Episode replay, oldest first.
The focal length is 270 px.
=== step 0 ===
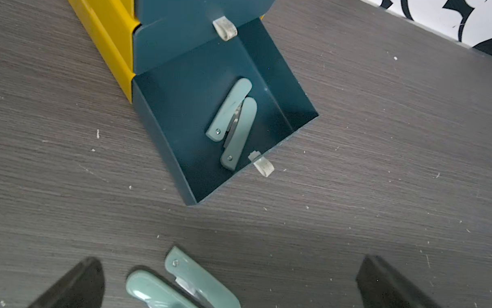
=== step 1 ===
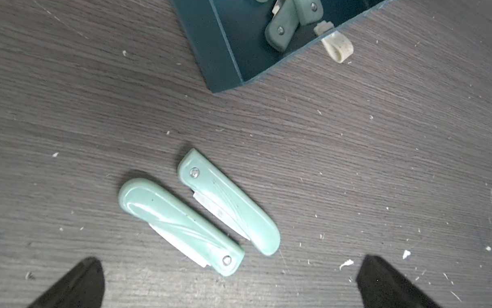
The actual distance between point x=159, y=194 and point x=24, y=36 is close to 12.1 cm.
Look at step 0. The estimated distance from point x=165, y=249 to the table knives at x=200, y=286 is 5.2 cm.
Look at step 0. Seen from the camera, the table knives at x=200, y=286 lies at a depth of 29.8 cm.
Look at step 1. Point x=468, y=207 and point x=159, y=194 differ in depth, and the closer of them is point x=159, y=194.
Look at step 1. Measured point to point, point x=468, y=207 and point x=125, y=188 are 36.9 cm apart.
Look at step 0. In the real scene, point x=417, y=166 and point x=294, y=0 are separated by 34.0 cm, point to point.
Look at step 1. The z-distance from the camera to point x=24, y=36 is 14.7 cm.
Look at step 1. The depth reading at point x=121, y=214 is 17.7 cm.
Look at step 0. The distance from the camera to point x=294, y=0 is 47.3 cm.
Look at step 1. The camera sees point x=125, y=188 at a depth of 17.1 cm.
